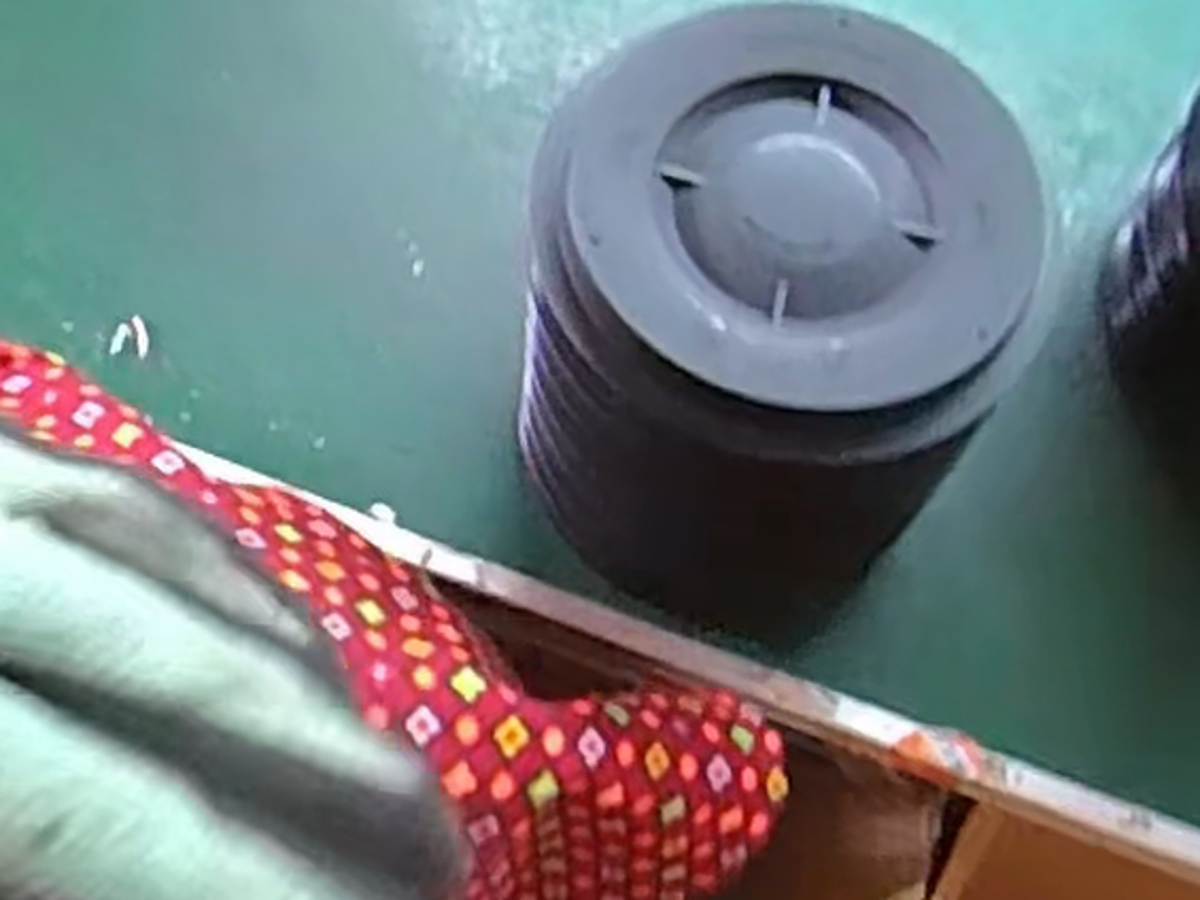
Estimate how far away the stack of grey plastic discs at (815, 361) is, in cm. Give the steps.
Endpoints: (783, 0), (783, 645)
Physical size ≈ 17.4 cm
Apparent size = 645 - 0 = 645 px
Focal length ≈ 1490 px
Distance from the camera = focal length × physical size / apparent size = 1490 × 17.4 / 645 = 40.2 cm
